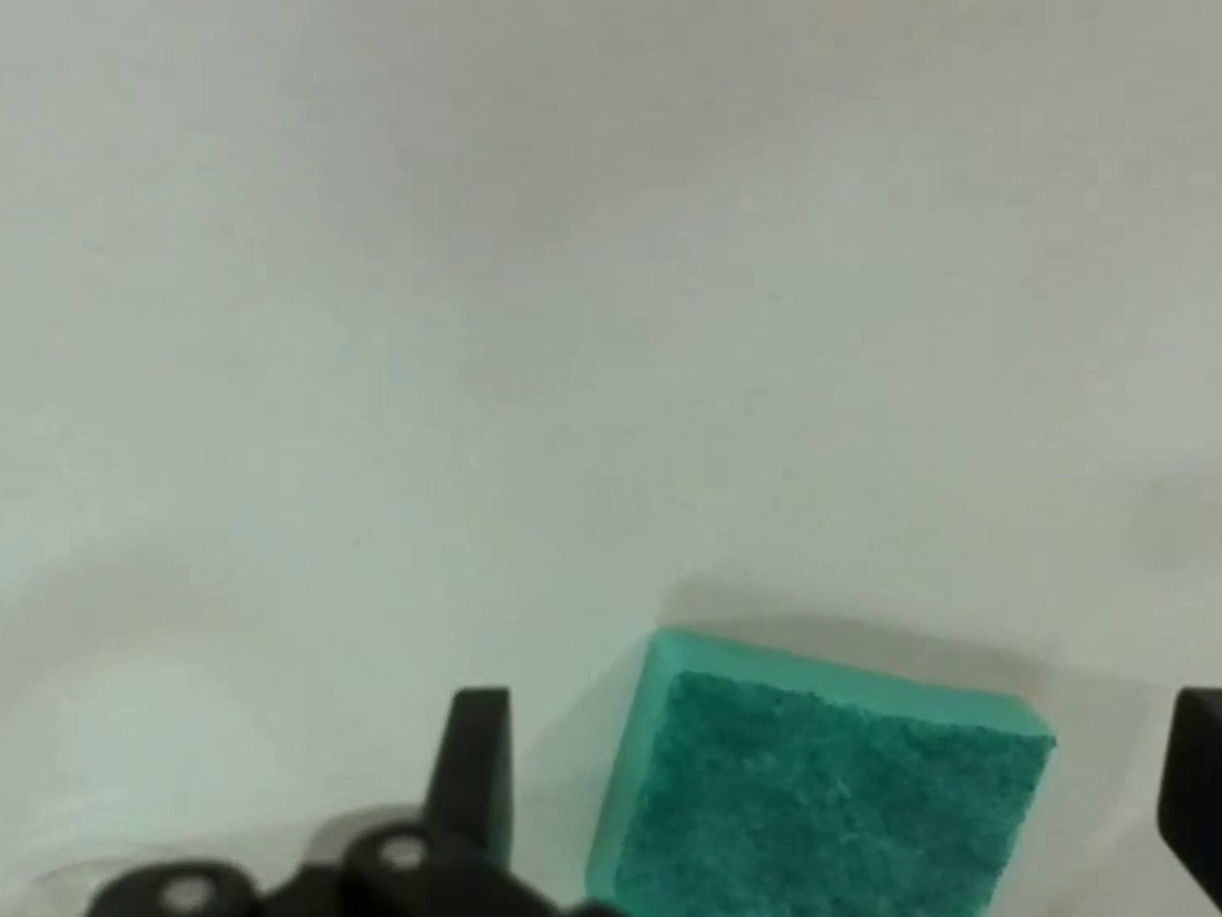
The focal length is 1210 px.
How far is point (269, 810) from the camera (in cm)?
23.5
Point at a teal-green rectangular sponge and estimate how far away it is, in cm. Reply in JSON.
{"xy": [820, 789], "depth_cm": 23.3}
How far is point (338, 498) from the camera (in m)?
0.214
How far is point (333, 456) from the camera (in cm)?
21.1
